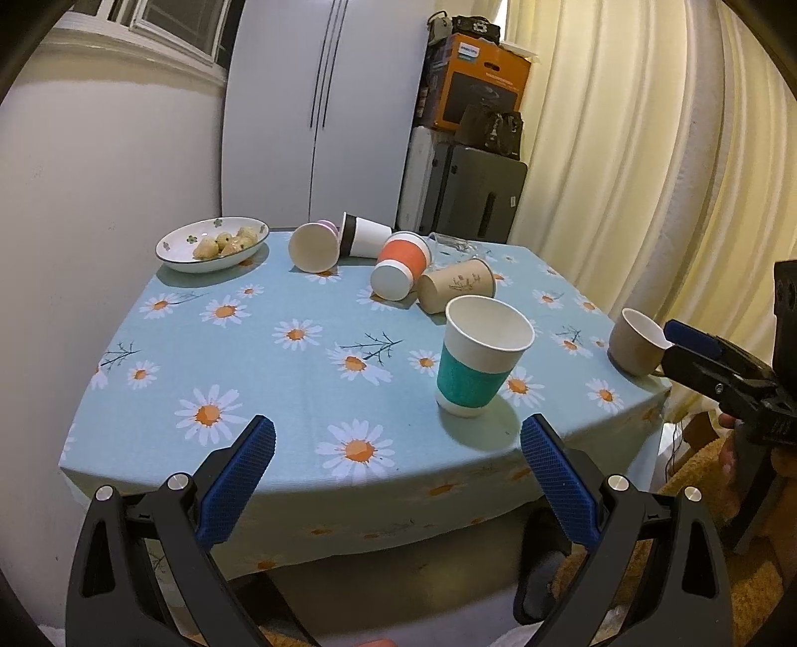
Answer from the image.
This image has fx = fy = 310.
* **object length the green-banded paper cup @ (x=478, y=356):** 4.1 inches
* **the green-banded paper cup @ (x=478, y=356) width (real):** 2.4 inches
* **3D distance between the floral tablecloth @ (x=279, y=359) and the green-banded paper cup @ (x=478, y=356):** 7.5 inches
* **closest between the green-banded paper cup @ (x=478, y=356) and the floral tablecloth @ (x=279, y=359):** the green-banded paper cup
